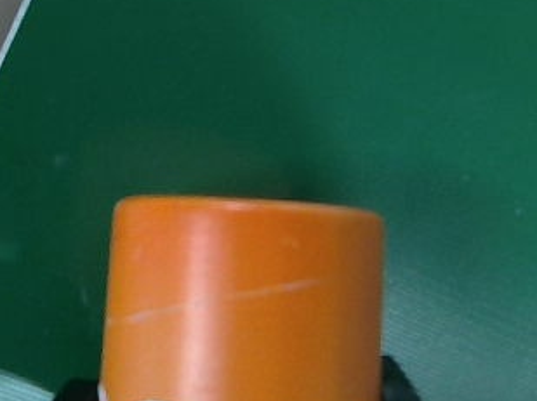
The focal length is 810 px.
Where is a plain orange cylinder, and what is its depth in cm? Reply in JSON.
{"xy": [240, 391], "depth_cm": 12.2}
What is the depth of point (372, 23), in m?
0.16
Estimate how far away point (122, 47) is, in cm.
15.5
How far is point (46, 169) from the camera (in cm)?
15.5
